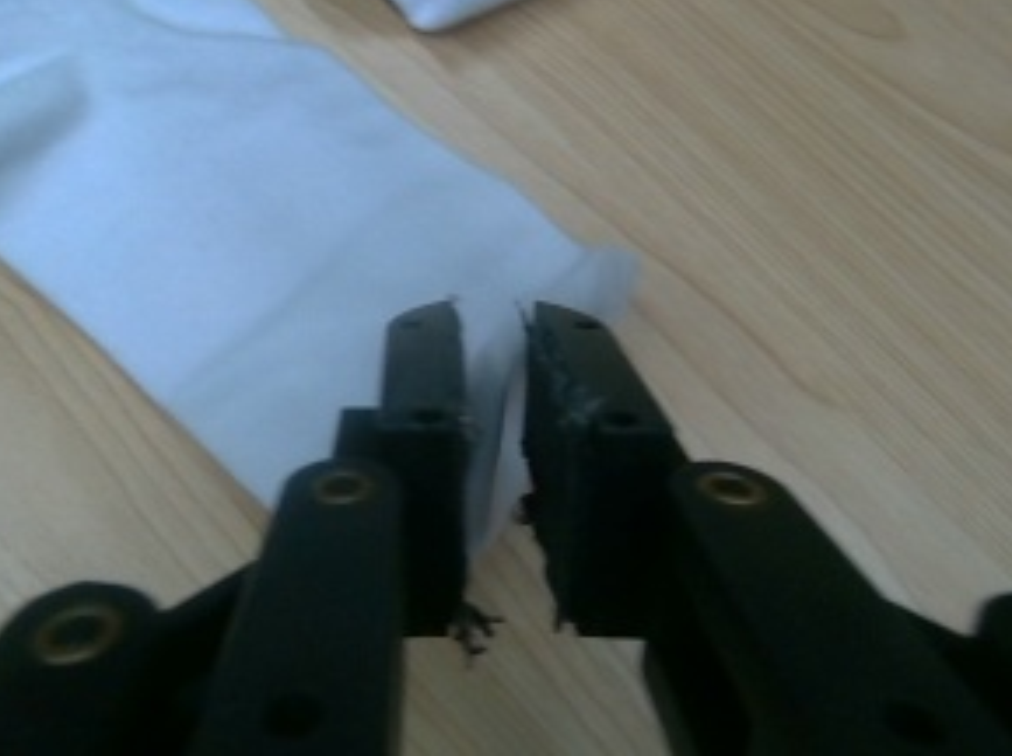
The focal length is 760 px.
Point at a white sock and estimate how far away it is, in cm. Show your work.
Location: (155, 148)
Edges: (91, 331), (305, 45)
Size in the image = √((305 - 91)² + (331 - 45)²) = 357 px
Actual size ≈ 8.0 cm
Distance = focal length · actual size / size in the image = 760 · 8.0 / 357 = 17.0 cm
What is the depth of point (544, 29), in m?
0.185
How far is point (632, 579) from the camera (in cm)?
7.7
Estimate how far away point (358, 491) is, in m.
0.072
